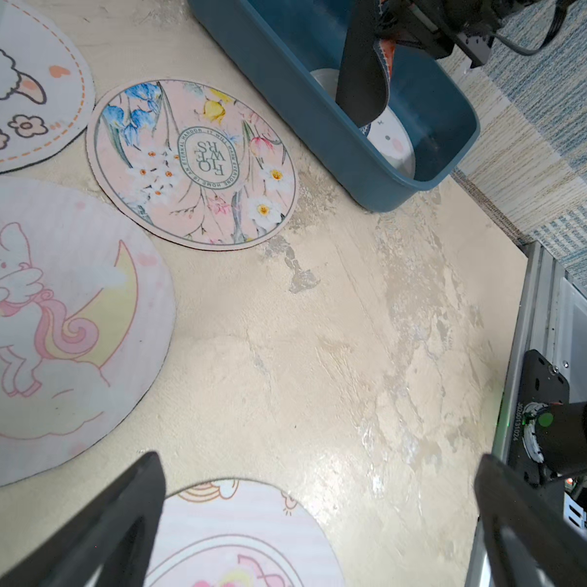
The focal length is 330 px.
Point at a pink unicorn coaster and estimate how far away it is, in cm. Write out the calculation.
Pixel: (25, 288)
Edges: (24, 179), (24, 477)
Apparent size = 477 - 179 = 298 px
Actual size ≈ 17.2 cm
Depth = focal length * actual size / apparent size = 330 * 17.2 / 298 = 19.0 cm
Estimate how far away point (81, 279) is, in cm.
21.4
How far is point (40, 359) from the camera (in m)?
0.189
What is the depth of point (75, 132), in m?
0.247
